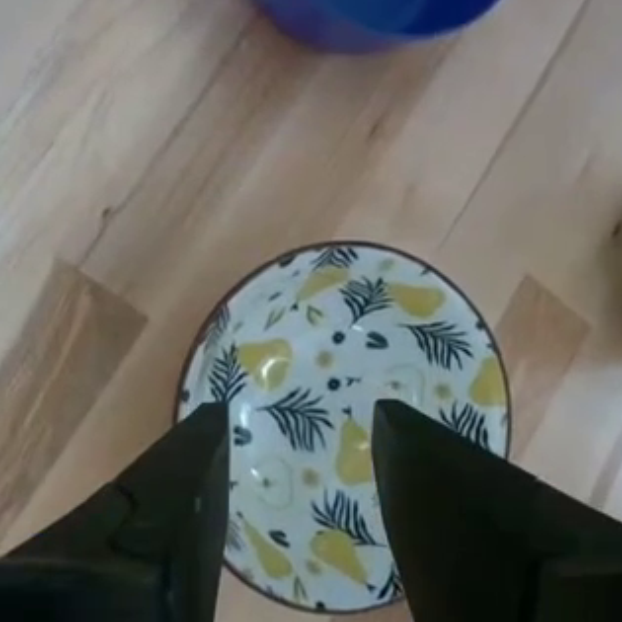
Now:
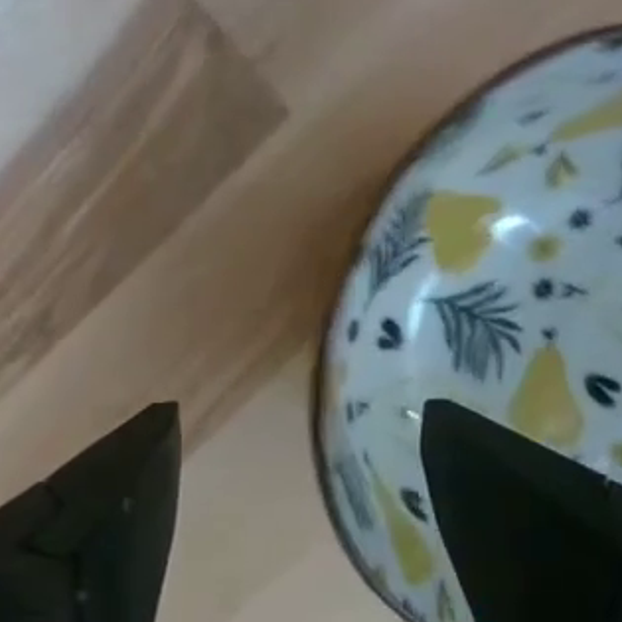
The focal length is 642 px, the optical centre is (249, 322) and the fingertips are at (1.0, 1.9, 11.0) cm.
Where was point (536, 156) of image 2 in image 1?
[295, 311]
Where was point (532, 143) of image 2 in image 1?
[287, 305]
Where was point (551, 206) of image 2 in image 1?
[318, 335]
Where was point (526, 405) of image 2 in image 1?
[346, 461]
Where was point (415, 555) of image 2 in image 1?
[278, 564]
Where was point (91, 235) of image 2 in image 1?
[43, 421]
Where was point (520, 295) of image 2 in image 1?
[320, 391]
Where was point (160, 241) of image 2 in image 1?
[85, 415]
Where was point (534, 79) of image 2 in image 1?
[257, 286]
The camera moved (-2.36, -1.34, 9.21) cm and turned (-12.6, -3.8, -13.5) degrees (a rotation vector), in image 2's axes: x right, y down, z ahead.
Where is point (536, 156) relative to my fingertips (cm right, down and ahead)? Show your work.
In image 1: (295, 311)
Lens distortion: small
With the camera's turn undone = (295, 311) rotated by (12.6, 3.8, 13.5) degrees = (358, 184)
Parallax in x = 358 − 536 = -178 px
Pixels from centre = 358 − 249 = 109 px
Depth = (focal length × move right − pixels from centre × move ahead) / parallax = (642 × (-2.36) − 109 × 9.21) / (-178) = (-1515.12 − 1003.89) / (-178) = -2519.01 / (-178) = 14.2 cm
Right of the camera = (x − centre x) × depth / focal length = (536 − 249) × 14.2 / 642 = 6.3 cm
Down from the camera = (y − centre y) × depth / focal length = (156 − 322) × 14.2 / 642 = -3.7 cm
From the fingertips = (right, down, depth) − fingertips = (6.3, -3.7, 14.2) − (1.0, 1.9, 11.0) = (5.3, -5.6, 3.2) cm
Would the fingertips close on that exact spot? no
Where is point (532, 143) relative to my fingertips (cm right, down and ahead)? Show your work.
In image 1: (287, 305)
Lens distortion: small
With the camera's turn undone = (287, 305) rotated by (12.6, 3.8, 13.5) degrees = (352, 176)
Parallax in x = 352 − 532 = -180 px
Pixels from centre = 352 − 249 = 103 px
Depth = (focal length × move right − pixels from centre × move ahead) / parallax = (642 × (-2.36) − 103 × 9.21) / (-180) = (-1515.12 − 948.63) / (-180) = -2463.75 / (-180) = 13.7 cm
Right of the camera = (x − centre x) × depth / focal length = (532 − 249) × 13.7 / 642 = 6.0 cm
Down from the camera = (y − centre y) × depth / focal length = (143 − 322) × 13.7 / 642 = -3.8 cm
From the fingertips = (right, down, depth) − fingertips = (6.0, -3.8, 13.7) − (1.0, 1.9, 11.0) = (5.0, -5.7, 2.7) cm
Would the fingertips close on that exact spot? no
